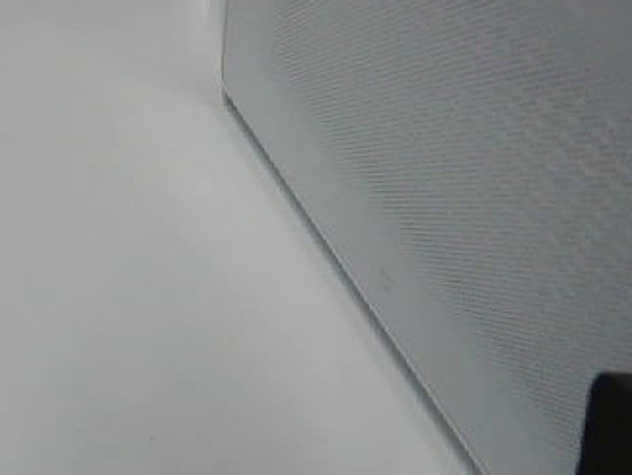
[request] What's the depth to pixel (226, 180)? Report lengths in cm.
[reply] 47.0 centimetres
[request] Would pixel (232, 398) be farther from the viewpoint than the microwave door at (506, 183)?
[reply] yes
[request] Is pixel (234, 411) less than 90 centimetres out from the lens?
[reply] yes
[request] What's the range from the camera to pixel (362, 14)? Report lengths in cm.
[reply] 36.0 centimetres
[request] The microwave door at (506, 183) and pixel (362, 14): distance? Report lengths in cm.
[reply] 9.1 centimetres
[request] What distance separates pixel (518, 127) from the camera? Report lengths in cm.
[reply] 30.1 centimetres
